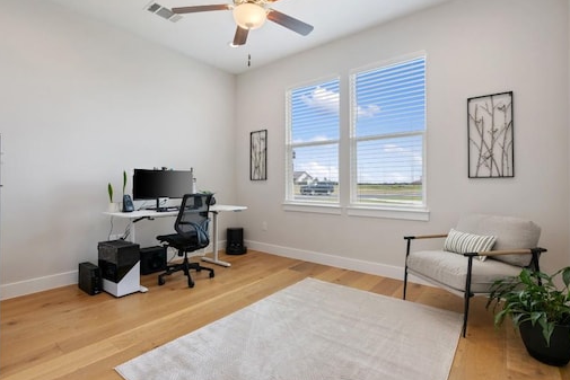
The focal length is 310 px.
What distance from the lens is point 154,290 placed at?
3.18 meters

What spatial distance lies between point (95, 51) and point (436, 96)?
3.82 meters

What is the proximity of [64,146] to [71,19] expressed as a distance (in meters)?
1.38

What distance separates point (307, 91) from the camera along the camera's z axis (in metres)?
4.48

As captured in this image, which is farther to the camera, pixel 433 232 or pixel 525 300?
pixel 433 232

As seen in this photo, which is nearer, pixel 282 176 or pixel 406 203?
pixel 406 203

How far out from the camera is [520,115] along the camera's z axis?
2946 mm

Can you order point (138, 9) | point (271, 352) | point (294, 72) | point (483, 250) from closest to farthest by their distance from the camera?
point (271, 352) → point (483, 250) → point (138, 9) → point (294, 72)

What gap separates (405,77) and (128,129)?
11.0 feet

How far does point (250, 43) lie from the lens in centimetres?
408

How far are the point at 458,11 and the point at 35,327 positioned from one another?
4741mm

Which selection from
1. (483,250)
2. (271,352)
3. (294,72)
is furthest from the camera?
(294,72)

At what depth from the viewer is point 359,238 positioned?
13.0 feet

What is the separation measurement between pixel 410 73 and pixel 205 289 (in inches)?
129

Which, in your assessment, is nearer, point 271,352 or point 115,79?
point 271,352

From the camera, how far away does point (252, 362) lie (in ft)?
6.46

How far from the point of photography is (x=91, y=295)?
2985 millimetres

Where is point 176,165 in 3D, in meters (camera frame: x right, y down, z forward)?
(-1.54, -0.35, 4.33)

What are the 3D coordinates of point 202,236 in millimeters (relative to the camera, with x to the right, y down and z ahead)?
(-939, 519, 3494)

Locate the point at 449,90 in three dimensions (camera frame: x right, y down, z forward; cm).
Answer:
(169, -103, 330)

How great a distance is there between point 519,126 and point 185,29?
3675mm

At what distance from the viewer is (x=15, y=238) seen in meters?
2.89

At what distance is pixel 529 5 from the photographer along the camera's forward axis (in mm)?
2879
